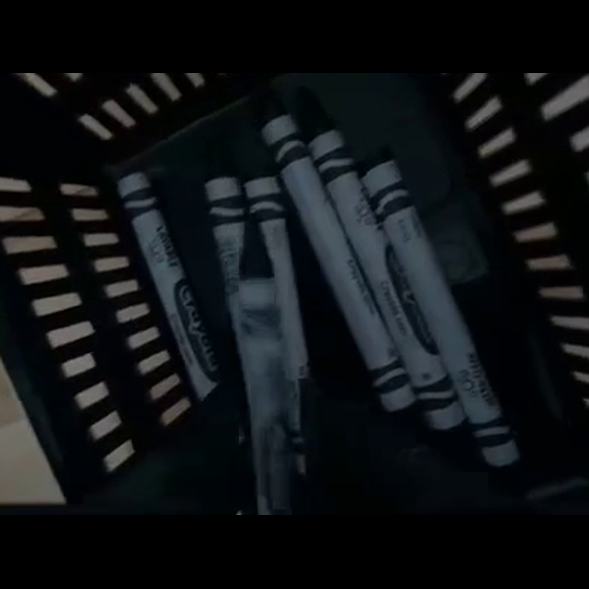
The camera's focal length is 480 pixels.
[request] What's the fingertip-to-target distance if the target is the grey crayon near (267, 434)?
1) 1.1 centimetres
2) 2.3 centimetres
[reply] 1) 1.1 centimetres
